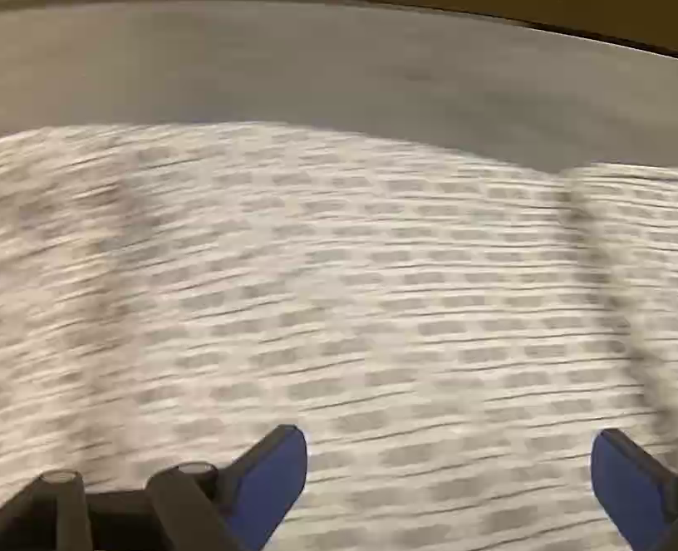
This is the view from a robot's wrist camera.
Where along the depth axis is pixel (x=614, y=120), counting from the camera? approx. 18.4 inches
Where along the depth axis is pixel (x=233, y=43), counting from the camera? approx. 19.7 inches
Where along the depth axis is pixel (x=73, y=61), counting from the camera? approx. 18.1 inches
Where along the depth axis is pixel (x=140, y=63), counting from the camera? approx. 18.2 inches
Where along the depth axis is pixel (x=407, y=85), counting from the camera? approx. 18.3 inches
